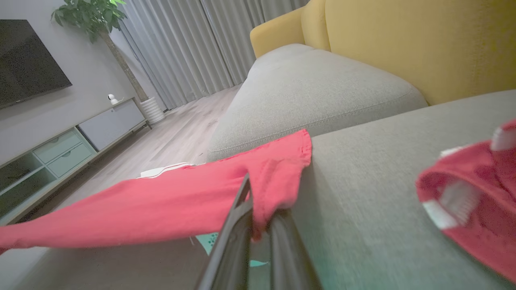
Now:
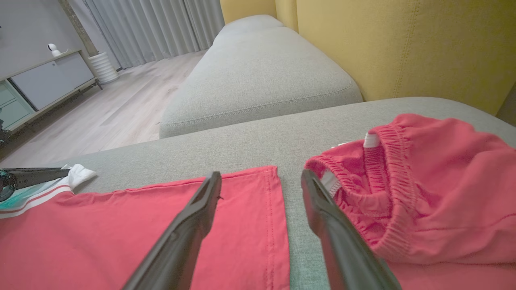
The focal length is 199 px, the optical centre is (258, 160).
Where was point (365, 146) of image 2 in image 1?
[495, 148]
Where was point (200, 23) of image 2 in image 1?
[233, 61]
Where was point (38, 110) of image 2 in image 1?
[99, 151]
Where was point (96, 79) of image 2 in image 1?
[147, 121]
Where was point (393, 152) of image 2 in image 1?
out of view
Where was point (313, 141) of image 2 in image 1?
[399, 152]
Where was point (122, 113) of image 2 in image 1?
[169, 148]
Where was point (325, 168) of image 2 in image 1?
[445, 183]
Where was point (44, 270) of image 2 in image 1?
out of view
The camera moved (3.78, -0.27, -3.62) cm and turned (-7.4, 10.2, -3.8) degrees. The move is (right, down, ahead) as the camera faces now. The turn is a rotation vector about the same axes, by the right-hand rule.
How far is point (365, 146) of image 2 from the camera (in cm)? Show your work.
Same point in image 1: (495, 148)
Lens distortion: too large to triangulate
Depth by eye ≈ 19.3 cm
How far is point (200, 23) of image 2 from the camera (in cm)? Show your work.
Same point in image 1: (233, 61)
Lens distortion: small
Without the rotation = (233, 61) rotated by (7.4, -10.2, 3.8) degrees = (201, 19)
Disparity in y = 19 - 23 = -4 px, too small to triangulate
Depth by eye ≈ 299.7 cm
